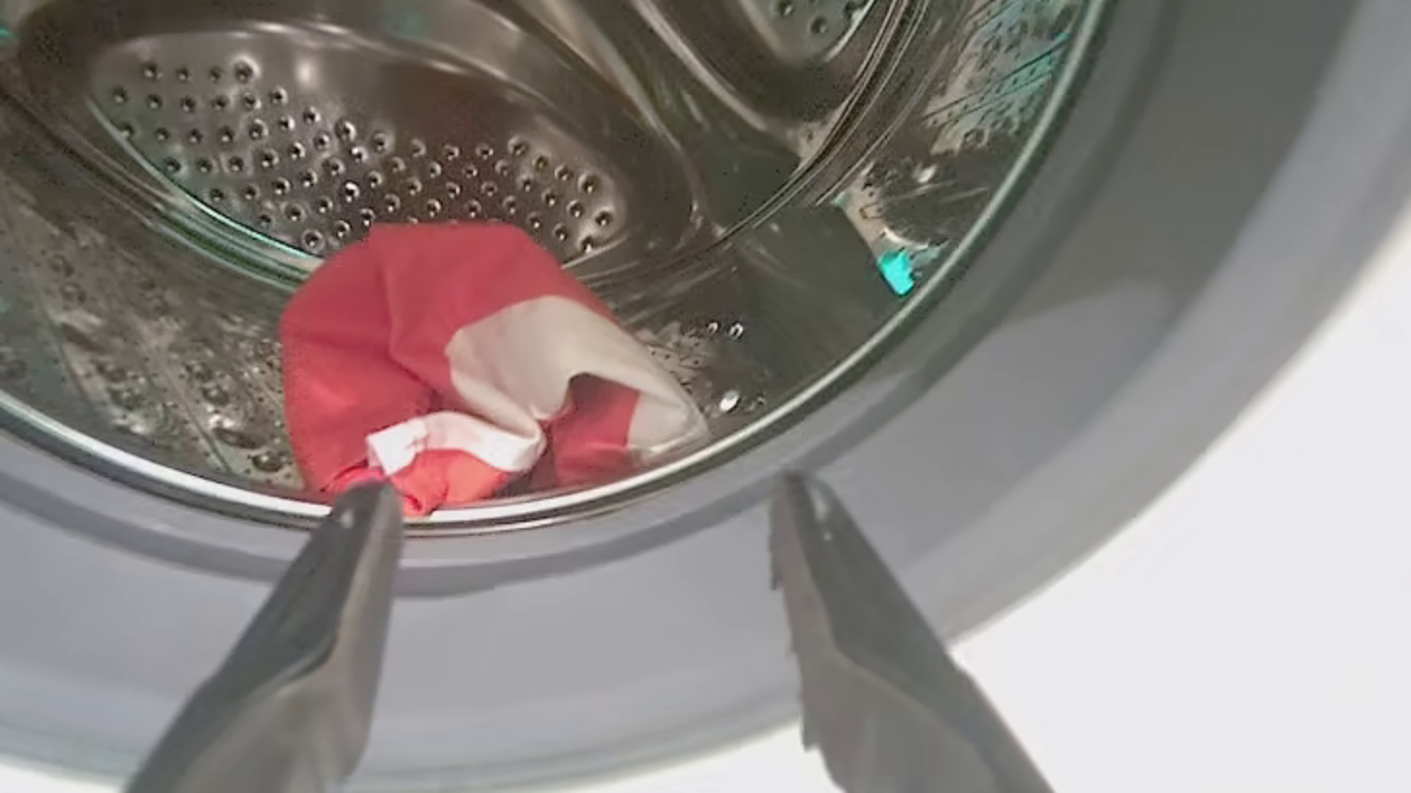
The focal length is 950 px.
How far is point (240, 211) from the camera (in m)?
0.502
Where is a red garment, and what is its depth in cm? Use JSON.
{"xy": [468, 374], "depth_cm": 29.5}
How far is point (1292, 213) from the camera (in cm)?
14.6
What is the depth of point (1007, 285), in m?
0.205
